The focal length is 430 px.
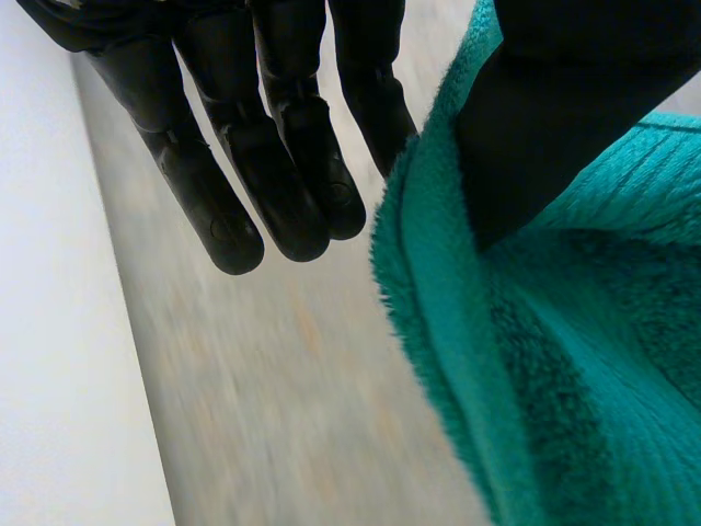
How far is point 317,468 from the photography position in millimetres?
436

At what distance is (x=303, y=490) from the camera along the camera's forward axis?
0.436 metres

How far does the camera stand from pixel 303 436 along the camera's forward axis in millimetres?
442

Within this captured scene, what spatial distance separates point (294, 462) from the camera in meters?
0.441
